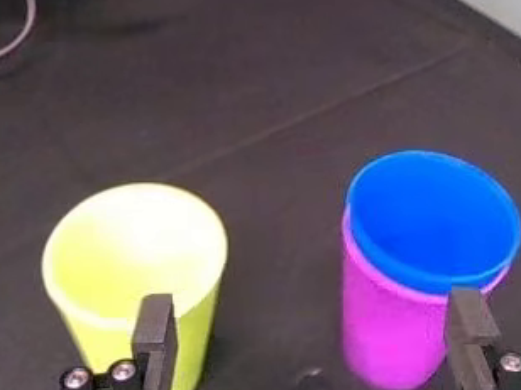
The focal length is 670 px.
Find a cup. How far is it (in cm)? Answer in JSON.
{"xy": [136, 240], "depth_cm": 26.8}
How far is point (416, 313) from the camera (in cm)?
23.7
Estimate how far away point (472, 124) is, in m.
0.435
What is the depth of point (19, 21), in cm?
49.5
